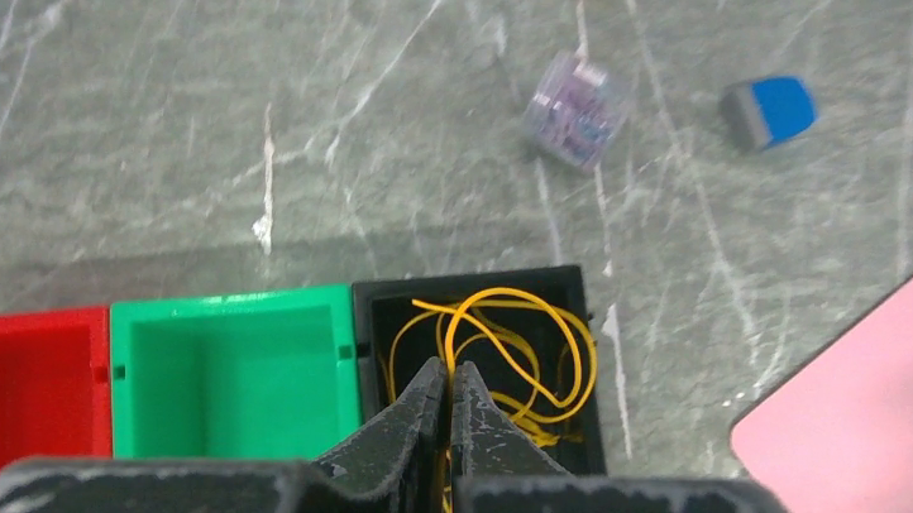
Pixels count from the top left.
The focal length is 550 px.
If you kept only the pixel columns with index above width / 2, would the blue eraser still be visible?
yes
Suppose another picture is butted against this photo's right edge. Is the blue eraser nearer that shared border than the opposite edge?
yes
